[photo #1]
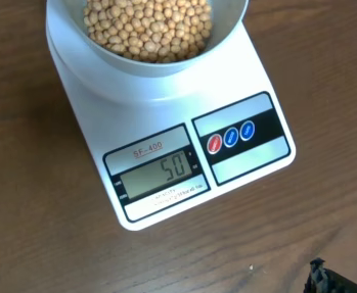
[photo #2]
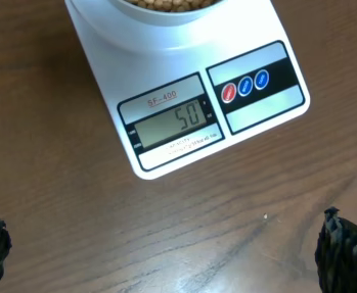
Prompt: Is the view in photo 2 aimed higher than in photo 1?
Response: no

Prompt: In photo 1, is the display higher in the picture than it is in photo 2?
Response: no

